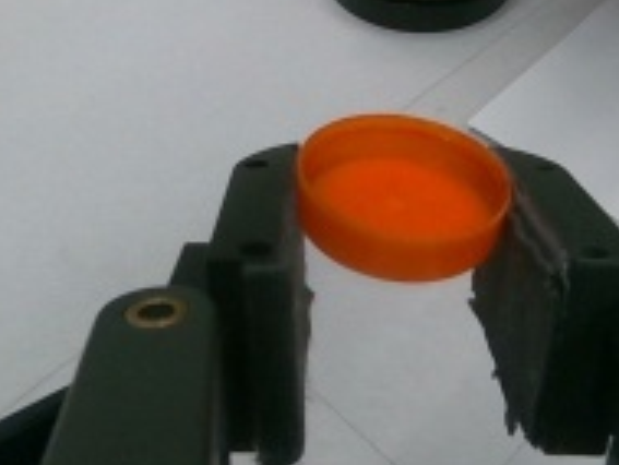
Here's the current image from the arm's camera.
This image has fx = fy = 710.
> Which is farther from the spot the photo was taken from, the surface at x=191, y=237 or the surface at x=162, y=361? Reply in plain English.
The surface at x=191, y=237.
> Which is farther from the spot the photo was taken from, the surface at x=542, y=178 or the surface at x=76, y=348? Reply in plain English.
The surface at x=76, y=348.
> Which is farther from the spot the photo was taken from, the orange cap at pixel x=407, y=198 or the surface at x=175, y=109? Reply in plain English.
The surface at x=175, y=109.
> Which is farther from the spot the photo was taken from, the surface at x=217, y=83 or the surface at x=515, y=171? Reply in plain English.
The surface at x=217, y=83.
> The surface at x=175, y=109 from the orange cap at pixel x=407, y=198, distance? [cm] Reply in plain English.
Roughly 13.3 cm.
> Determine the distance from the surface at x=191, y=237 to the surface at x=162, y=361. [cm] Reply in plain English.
Around 12.8 cm.
